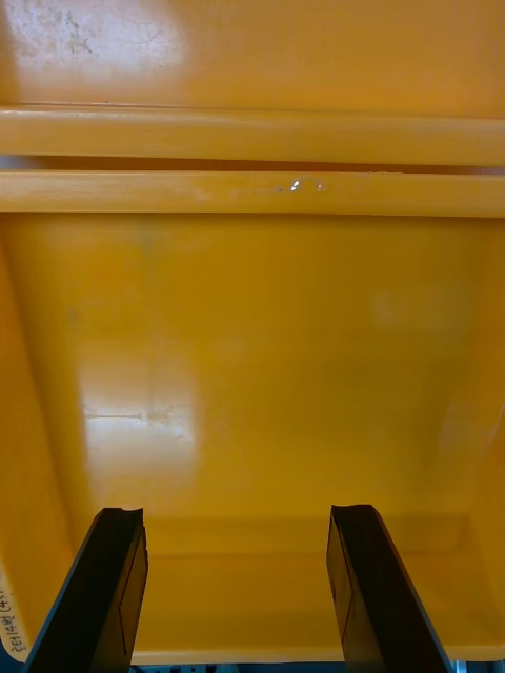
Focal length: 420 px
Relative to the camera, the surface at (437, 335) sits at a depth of 244 millimetres.
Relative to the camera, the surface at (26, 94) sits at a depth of 191 millimetres.
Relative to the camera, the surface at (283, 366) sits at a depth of 251 millimetres.
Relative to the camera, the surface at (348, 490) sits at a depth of 293 millimetres.
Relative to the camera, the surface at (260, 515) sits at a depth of 301 millimetres.
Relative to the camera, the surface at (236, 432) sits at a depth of 270 millimetres.
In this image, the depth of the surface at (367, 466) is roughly 285 millimetres.
